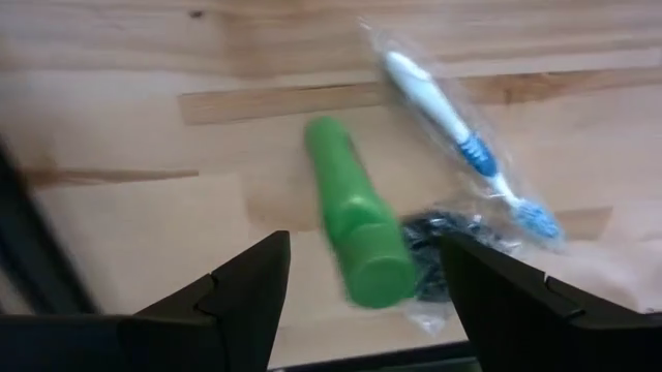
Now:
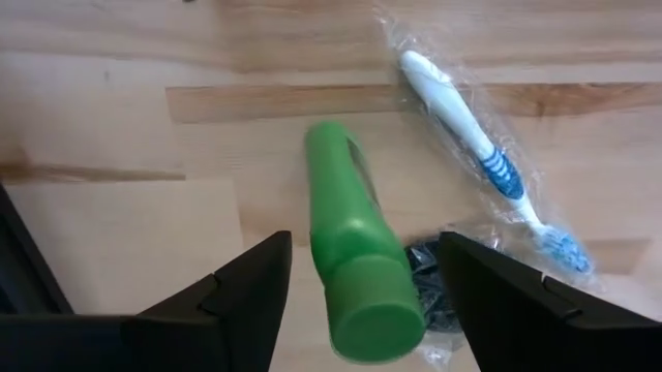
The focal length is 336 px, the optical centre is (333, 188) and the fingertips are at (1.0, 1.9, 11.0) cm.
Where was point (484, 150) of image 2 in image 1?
[461, 135]
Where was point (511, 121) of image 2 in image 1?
[483, 109]
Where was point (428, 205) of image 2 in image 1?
[416, 186]
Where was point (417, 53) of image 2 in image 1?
[399, 54]
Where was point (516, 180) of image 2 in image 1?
[491, 160]
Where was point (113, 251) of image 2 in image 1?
[131, 244]
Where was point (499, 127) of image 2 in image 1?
[473, 115]
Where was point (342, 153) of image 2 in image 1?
[340, 144]
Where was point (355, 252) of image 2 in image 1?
[358, 222]
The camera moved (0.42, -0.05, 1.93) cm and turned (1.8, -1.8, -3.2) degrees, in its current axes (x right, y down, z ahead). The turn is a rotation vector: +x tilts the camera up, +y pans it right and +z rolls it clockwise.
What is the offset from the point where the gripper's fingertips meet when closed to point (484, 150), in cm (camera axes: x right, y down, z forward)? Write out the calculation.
Match in image 1: (461, 135)
Lens distortion: small
Without the rotation = (461, 135) rotated by (-1.8, 1.8, 3.2) degrees = (475, 153)
Shift in x = 475 - 484 = -9 px, too small to triangulate
Depth: about 15.1 cm
Right of the camera = (x - centre x) * depth / focal length = (484 - 333) * 15.1 / 336 = 6.8 cm
Down from the camera = (y - centre y) * depth / focal length = (150 - 188) * 15.1 / 336 = -1.7 cm
From the fingertips = (right, down, depth) - fingertips = (6.8, -1.7, 15.1) - (1.0, 1.9, 11.0) = (5.8, -3.6, 4.1) cm
Would the fingertips close on that exact spot? no
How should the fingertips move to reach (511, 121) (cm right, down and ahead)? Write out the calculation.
Match in image 1: (483, 109)
Lens distortion: small
Without the rotation = (483, 109) rotated by (-1.8, 1.8, 3.2) degrees = (499, 128)
Shift in x = 499 - 511 = -12 px
Pixels from centre = 499 - 333 = 166 px
Depth = (focal length * move right - pixels from centre * move ahead) / shift = (336 * 0.42 - 166 * 1.93) / (-12) = (141.12 - 320.38) / (-12) = -179.26 / (-12) = 14.9 cm
Right of the camera = (x - centre x) * depth / focal length = (511 - 333) * 14.9 / 336 = 7.9 cm
Down from the camera = (y - centre y) * depth / focal length = (121 - 188) * 14.9 / 336 = -3.0 cm
From the fingertips = (right, down, depth) - fingertips = (7.9, -3.0, 14.9) - (1.0, 1.9, 11.0) = (6.9, -4.9, 3.9) cm
Would the fingertips close on that exact spot? no
